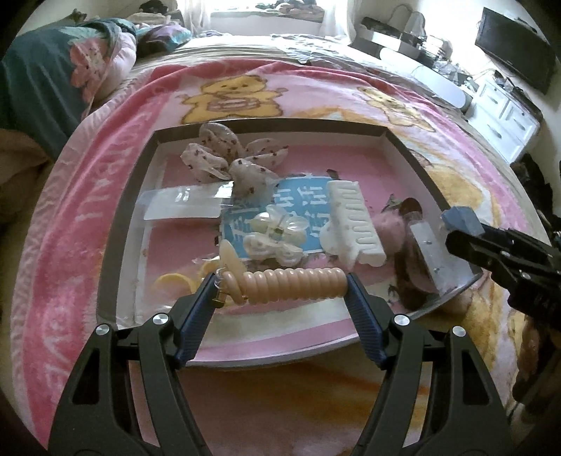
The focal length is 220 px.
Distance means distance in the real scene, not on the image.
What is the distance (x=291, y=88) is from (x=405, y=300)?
41.6 centimetres

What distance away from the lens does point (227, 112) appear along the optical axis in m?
0.293

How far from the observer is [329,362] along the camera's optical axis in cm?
12.2

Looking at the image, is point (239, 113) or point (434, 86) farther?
point (434, 86)

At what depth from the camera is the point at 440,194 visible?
0.183 m

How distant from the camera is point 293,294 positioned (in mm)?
102

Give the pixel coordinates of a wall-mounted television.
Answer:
[515, 65]

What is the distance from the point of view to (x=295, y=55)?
61.5 centimetres

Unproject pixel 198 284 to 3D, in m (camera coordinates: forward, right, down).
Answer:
(0.130, -0.053, 0.040)

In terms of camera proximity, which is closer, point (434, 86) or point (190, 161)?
point (190, 161)

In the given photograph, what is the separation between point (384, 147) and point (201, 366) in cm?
30.7

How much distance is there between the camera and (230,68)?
1.338ft

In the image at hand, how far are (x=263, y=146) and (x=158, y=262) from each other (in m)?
0.151

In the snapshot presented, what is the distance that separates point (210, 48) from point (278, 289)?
1043 mm

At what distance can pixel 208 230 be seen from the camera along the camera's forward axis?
173mm

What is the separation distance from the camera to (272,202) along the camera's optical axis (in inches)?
7.60

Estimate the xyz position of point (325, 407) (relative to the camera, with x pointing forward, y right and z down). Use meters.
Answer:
(0.101, 0.030, 0.121)

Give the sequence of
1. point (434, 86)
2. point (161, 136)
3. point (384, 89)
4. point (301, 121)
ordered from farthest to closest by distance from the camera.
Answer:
point (434, 86)
point (384, 89)
point (301, 121)
point (161, 136)
